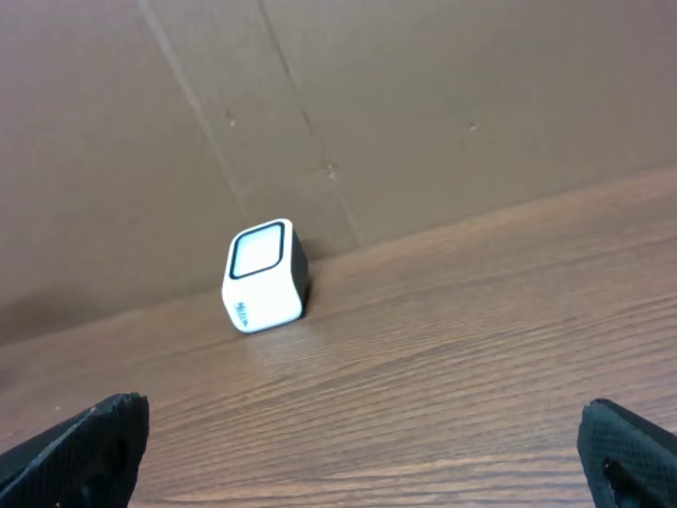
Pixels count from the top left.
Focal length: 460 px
camera proximity the surface at (138, 110) vs the surface at (240, 442) = surface at (240, 442)
estimated depth of the surface at (511, 421) (mm) = 303
front-most of the surface at (89, 392), the surface at (545, 260) = surface at (545, 260)
distance to the surface at (430, 225) minus distance to the surface at (196, 436) (mm) = 201
the surface at (511, 421)–the surface at (196, 436) distance (mm) = 277
